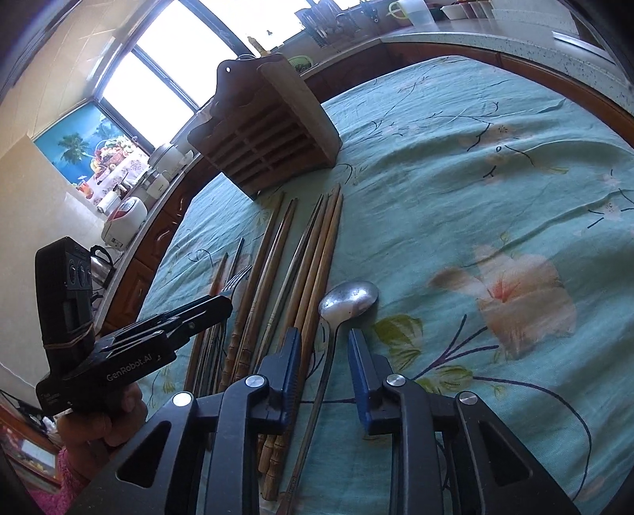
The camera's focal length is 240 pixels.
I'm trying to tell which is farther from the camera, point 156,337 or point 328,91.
point 328,91

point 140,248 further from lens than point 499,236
yes

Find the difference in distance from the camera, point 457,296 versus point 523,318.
0.026m

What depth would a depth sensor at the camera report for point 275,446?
0.106m

